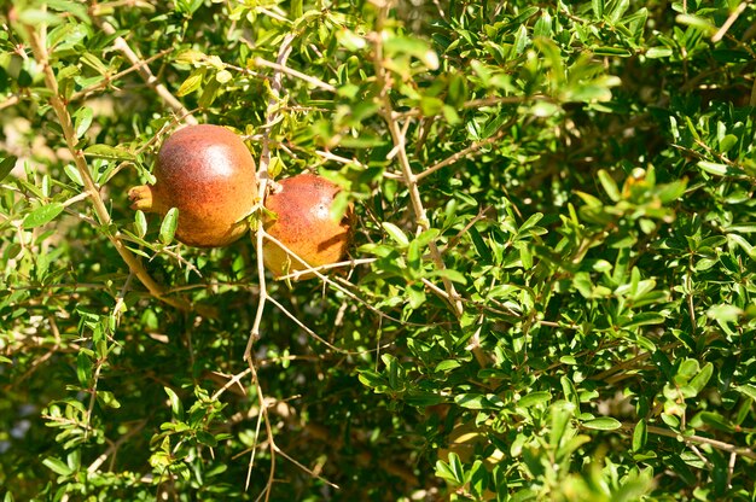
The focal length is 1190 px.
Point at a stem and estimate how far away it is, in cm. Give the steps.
Location: (406, 164)
Edge pixels: (382, 10), (476, 357)
Apparent size = √((476 − 382)² + (357 − 10)²) = 360 px
True size ≈ 18.6 cm
Distance from the camera = focal length × true size / apparent size = 1190 × 18.6 / 360 = 61.5 cm
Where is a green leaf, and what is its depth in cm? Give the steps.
Location: (109, 152)
Edge pixels: (85, 150), (134, 156)
Apparent size = √((134 − 85)² + (156 − 150)²) = 49 px
True size ≈ 2.9 cm
Distance from the camera = focal length × true size / apparent size = 1190 × 2.9 / 49 = 70.4 cm
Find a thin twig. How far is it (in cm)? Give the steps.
Location: (89, 181)
Edge pixels: (27, 27), (181, 309)
Apparent size = √((181 − 27)² + (309 − 27)²) = 321 px
True size ≈ 18.5 cm
Distance from the camera = focal length × true size / apparent size = 1190 × 18.5 / 321 = 68.6 cm
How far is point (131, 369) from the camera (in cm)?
88.1
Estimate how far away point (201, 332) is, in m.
0.905
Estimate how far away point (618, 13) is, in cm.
74.7
